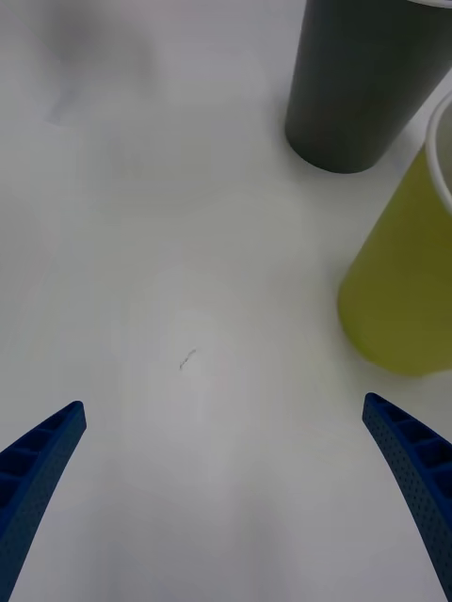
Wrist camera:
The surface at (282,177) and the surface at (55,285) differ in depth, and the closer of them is the surface at (55,285).
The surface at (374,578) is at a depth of 12.8 inches.
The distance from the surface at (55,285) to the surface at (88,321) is 2.3 inches.
